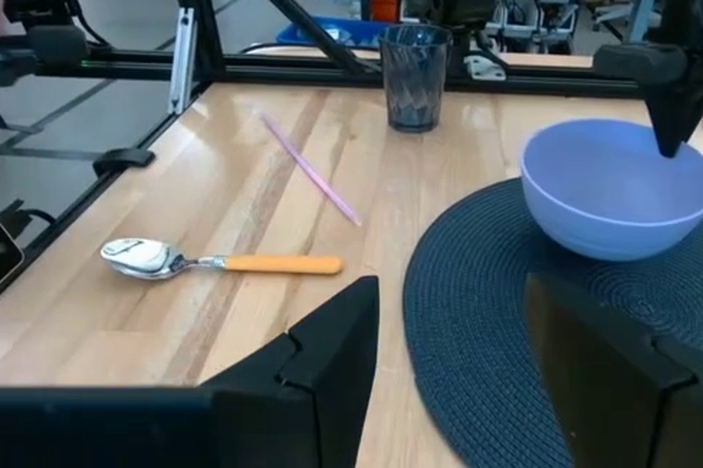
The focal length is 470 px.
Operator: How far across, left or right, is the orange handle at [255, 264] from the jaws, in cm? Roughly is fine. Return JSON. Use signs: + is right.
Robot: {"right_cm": -14}
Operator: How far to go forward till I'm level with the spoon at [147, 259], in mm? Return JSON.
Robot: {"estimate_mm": 238}
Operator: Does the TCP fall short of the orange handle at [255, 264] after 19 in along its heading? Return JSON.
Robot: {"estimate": false}
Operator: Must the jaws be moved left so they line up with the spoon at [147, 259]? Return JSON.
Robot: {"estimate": true}
